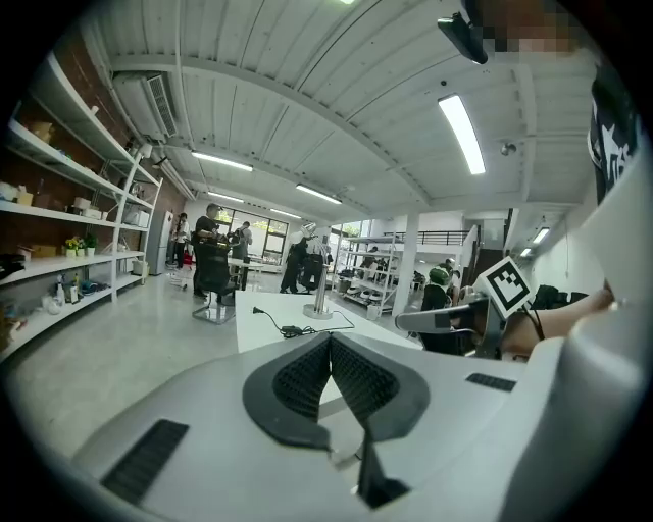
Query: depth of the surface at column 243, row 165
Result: That's 2.385 m.
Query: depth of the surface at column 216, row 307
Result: That's 2.099 m.
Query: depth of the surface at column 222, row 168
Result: That's 3.120 m.
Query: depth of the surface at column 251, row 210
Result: That's 4.857 m.
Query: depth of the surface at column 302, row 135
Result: That's 2.017 m.
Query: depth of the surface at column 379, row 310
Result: That's 3.088 m.
